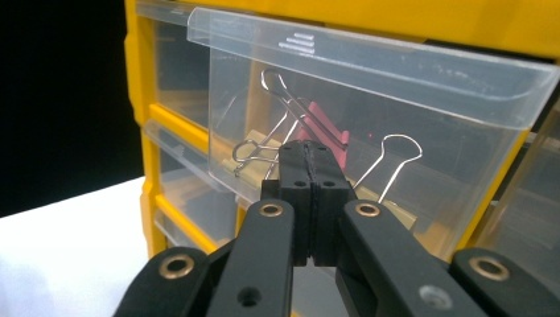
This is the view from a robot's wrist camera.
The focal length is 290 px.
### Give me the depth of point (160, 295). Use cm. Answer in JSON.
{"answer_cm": 5.2}

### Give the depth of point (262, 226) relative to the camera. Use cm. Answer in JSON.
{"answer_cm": 6.9}

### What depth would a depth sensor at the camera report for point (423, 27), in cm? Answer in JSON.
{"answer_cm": 8.9}

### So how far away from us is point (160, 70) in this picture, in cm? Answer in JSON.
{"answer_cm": 23.0}

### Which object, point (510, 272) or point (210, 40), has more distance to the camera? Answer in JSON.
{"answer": "point (210, 40)"}

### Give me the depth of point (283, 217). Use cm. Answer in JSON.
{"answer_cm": 7.3}

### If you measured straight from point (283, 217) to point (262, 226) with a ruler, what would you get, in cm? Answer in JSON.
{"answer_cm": 0.7}

